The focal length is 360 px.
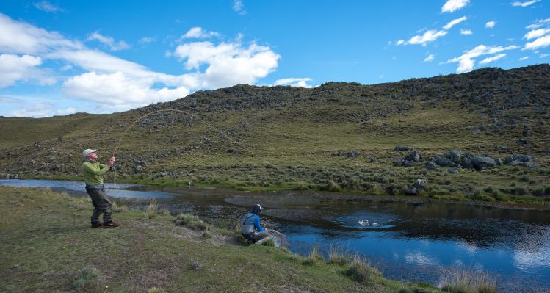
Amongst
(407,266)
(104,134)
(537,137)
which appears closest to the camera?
(407,266)

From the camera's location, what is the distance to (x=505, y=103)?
215ft

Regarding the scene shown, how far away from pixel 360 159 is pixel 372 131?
21616 mm

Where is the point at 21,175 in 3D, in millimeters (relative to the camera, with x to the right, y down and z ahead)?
(-33519, 3886, 47062)

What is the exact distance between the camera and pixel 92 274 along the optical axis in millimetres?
8016

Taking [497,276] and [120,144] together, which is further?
[120,144]

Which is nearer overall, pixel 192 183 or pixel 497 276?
pixel 497 276

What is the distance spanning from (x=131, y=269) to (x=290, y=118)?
69.7 metres

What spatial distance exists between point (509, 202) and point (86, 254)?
1066 inches

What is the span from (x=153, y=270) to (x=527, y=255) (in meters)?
14.3

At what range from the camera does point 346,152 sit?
161 ft

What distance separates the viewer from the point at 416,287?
377 inches

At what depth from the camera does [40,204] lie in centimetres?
1788

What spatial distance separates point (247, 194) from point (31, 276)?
2308 cm

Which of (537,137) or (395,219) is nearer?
(395,219)

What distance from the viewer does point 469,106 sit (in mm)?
69875

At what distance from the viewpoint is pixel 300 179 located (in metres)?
36.6

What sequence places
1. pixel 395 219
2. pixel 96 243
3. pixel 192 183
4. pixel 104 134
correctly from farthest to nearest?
1. pixel 104 134
2. pixel 192 183
3. pixel 395 219
4. pixel 96 243

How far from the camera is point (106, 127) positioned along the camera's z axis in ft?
261

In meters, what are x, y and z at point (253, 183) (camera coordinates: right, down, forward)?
(-2.13, 3.68, 35.66)

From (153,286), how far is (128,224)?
6.56 m

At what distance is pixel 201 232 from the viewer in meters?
14.3

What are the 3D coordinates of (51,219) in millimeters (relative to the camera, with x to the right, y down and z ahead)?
(-8845, 2910, 14094)
